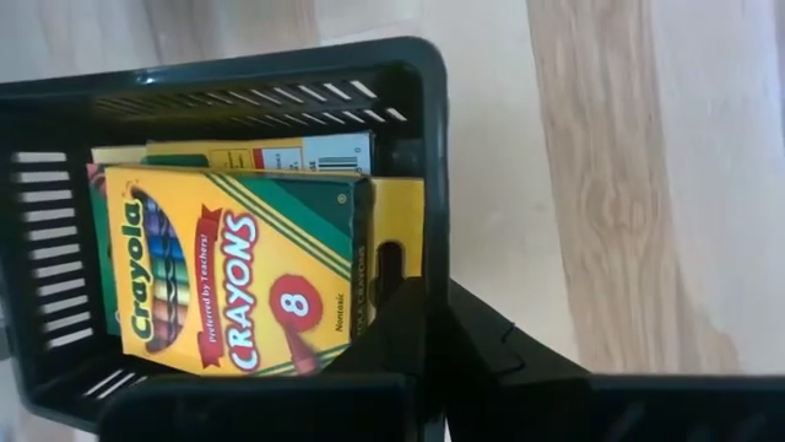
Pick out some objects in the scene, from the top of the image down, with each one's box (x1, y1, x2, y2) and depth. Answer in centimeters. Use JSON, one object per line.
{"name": "black plastic basket", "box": [0, 38, 449, 431], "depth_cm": 15.4}
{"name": "yellow crayon box", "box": [105, 166, 372, 374], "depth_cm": 12.5}

